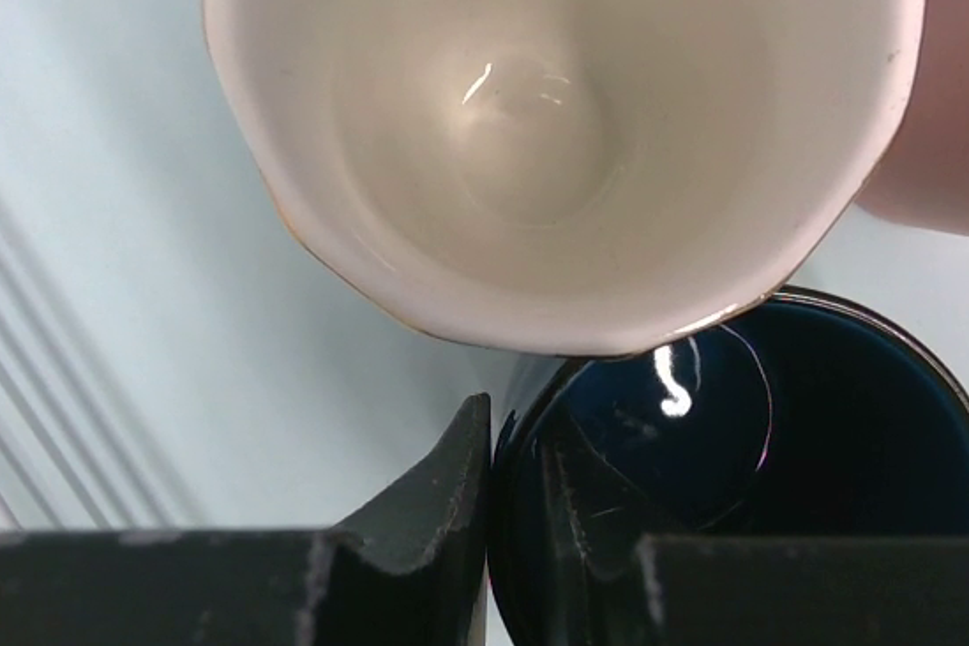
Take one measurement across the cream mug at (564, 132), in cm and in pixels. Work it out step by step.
Physical size ≈ 7.4 cm
Opposite edges: (242, 132), (893, 132)
Apparent size = 893 - 242 = 651 px
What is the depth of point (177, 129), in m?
0.183
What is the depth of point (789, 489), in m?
0.171
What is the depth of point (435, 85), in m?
0.172
